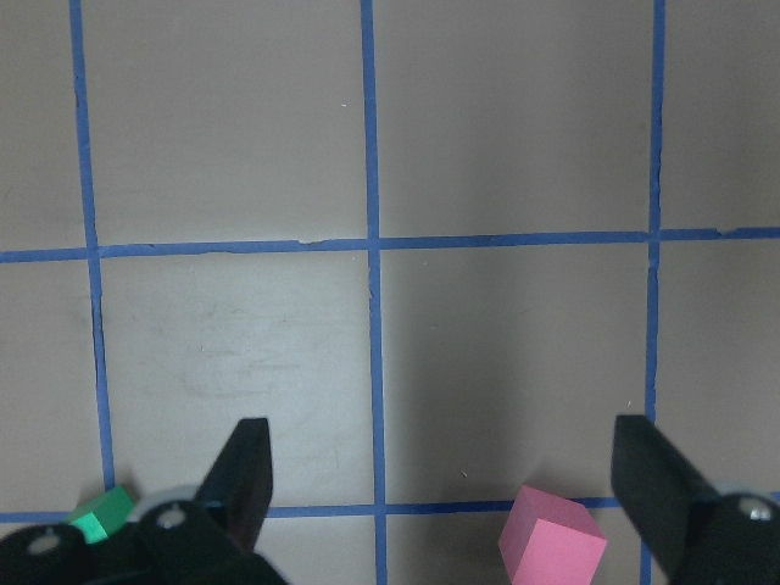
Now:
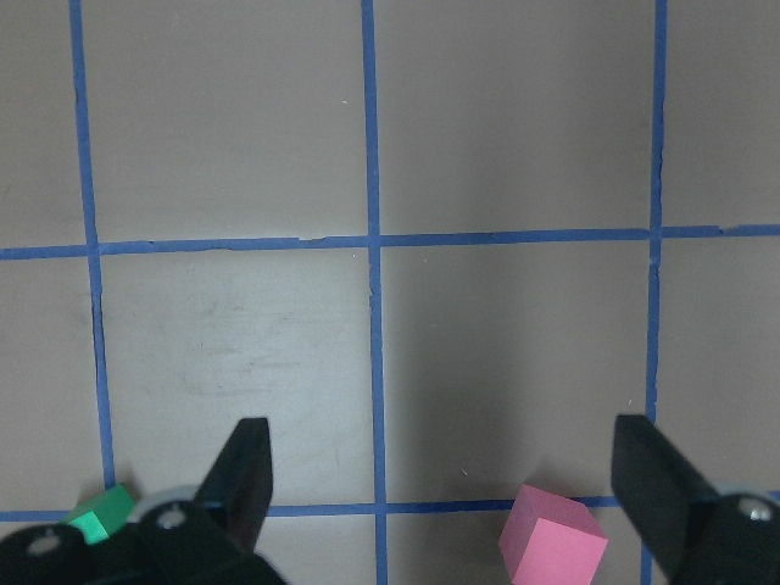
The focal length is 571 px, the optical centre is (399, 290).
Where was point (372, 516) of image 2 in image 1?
[371, 517]
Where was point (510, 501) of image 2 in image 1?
[509, 502]
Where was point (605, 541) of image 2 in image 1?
[604, 542]
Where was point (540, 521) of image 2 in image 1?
[539, 521]
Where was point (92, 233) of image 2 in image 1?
[91, 236]
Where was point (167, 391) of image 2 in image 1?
[167, 393]
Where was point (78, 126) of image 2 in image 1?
[78, 128]
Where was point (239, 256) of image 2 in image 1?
[239, 259]
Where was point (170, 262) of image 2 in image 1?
[169, 265]
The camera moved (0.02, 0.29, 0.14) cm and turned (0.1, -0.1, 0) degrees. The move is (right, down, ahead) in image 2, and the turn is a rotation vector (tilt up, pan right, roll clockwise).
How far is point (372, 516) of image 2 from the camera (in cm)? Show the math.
Match in image 1: (371, 517)
Lens distortion: small
With the camera's turn undone = (371, 517) rotated by (-0.1, 0.1, 0) degrees = (372, 518)
Disparity in y = 518 − 516 = 2 px, too small to triangulate
Depth by eye ≈ 50.4 cm
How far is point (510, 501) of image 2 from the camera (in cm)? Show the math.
Match in image 1: (509, 502)
Lens distortion: small
With the camera's turn undone = (509, 502) rotated by (-0.1, 0.1, 0) degrees = (510, 503)
Disparity in y = 503 − 501 = 2 px, too small to triangulate
Depth by eye ≈ 50.3 cm
